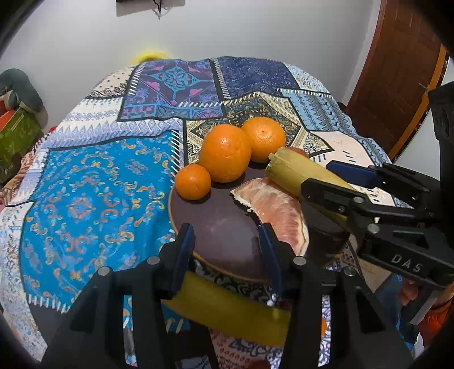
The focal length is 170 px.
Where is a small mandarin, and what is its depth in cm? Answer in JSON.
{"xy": [193, 182], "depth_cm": 16.4}
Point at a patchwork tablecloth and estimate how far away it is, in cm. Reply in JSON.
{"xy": [94, 184], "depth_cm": 16.8}
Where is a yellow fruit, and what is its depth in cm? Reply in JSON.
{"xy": [227, 312], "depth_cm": 9.6}
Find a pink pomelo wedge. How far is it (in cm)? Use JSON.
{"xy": [275, 210], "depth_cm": 14.7}
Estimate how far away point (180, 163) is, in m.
0.21
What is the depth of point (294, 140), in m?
0.28
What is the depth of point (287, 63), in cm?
112.3
